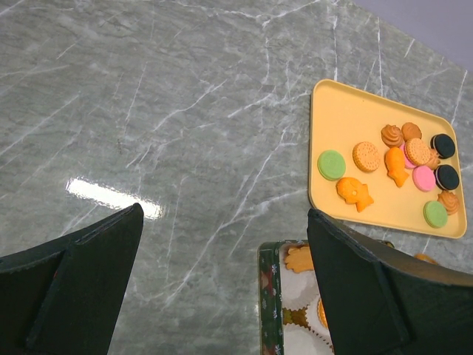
### From the camera's view, if a tape measure were pulled out from the gripper to reach the orange cookie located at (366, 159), which way would it extend, right or left?
right

### If the orange cookie slid a bit rightward in the camera's view, would the room between it and the gripper become larger or smaller?
larger

### To drag the yellow tray located at (349, 116) away from the centre of the photo, which way should it be pulled, left or right?
right

